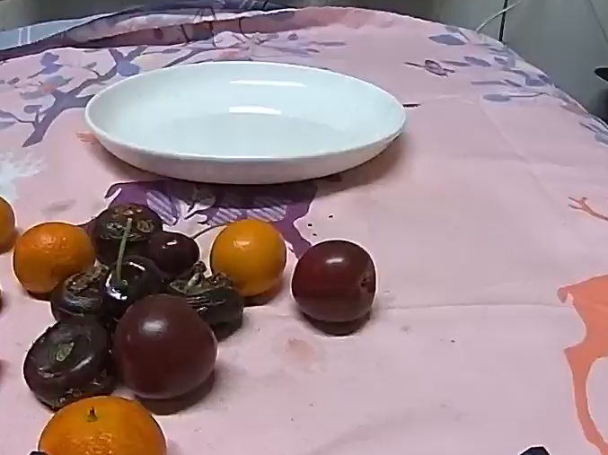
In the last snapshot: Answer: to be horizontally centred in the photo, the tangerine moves right.
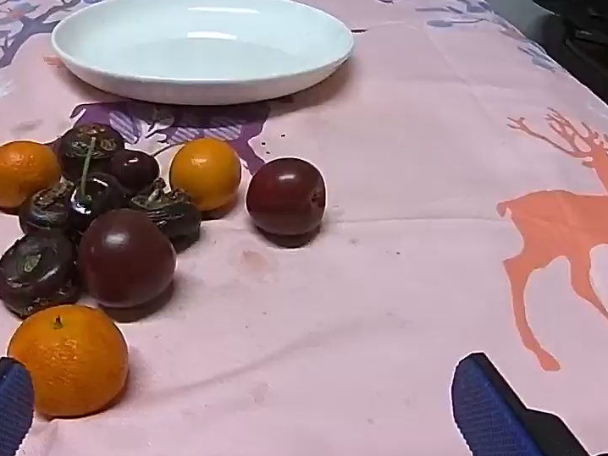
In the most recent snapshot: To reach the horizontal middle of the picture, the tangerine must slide right.
